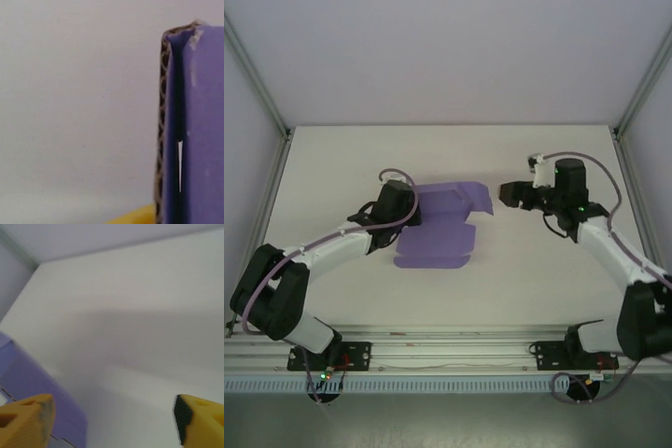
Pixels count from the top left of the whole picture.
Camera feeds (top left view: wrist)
camera depth of point 93,14:
22 cm
point 137,162 distance from viewpoint:
20 cm
point 7,168 depth estimate:
19 cm
point 79,194 range from camera:
19 cm
point 77,49 z-depth:
22 cm
depth of point 28,199:
19 cm
point 65,195 range from camera:
19 cm
